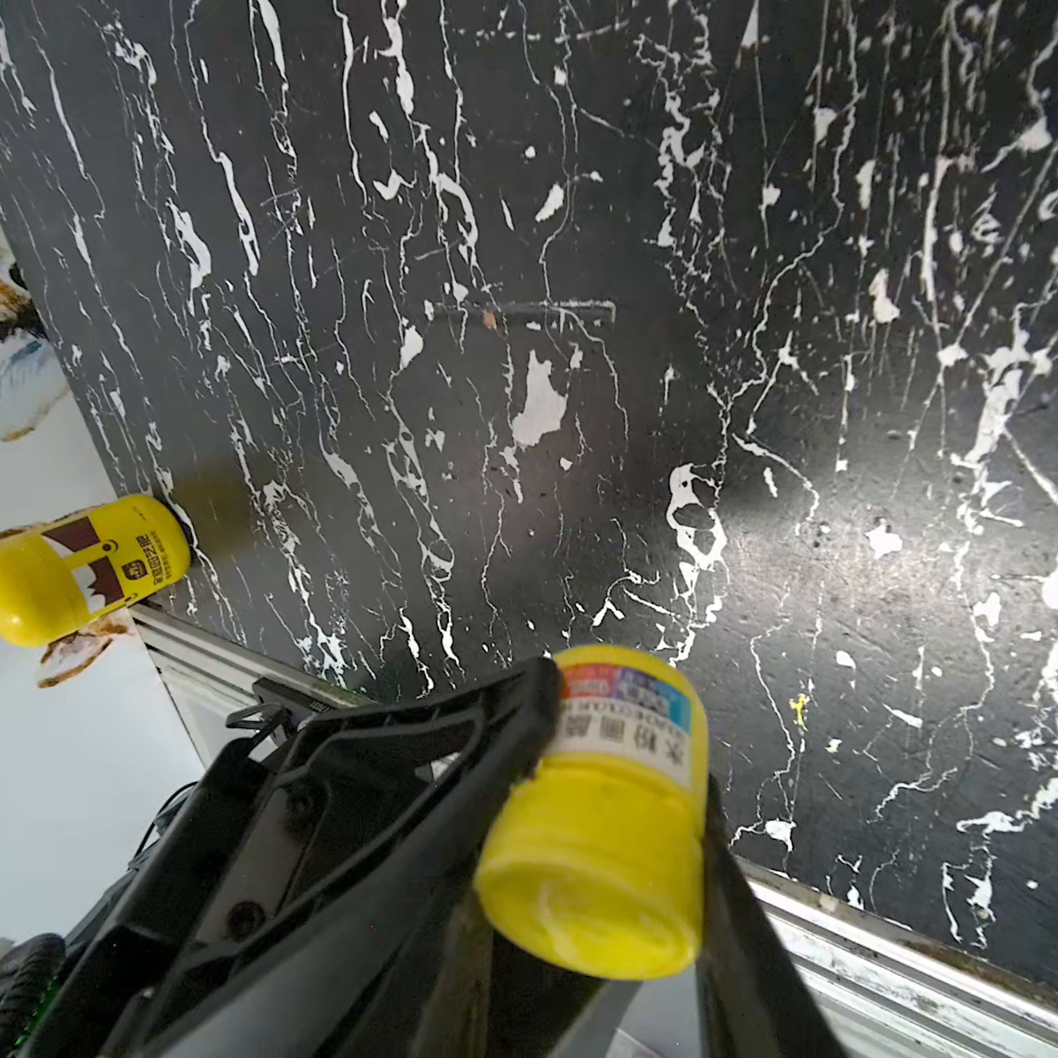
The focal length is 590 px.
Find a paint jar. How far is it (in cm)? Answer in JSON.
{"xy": [591, 883], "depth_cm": 7.5}
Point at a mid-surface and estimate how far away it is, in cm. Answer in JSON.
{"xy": [890, 358], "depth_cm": 18.6}
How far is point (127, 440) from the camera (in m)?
0.461
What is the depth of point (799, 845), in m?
0.286
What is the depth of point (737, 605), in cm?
24.9
